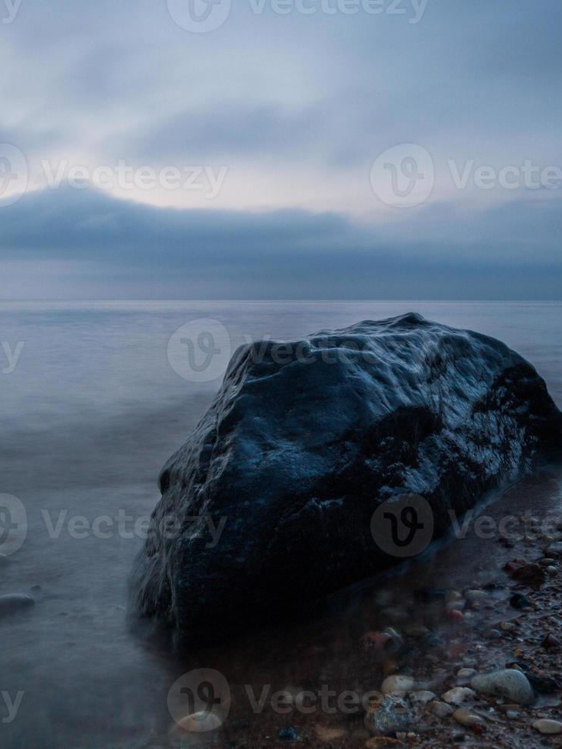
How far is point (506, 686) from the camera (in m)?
2.236
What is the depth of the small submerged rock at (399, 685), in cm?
239.3
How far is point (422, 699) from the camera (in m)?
2.275
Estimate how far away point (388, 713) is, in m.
2.207
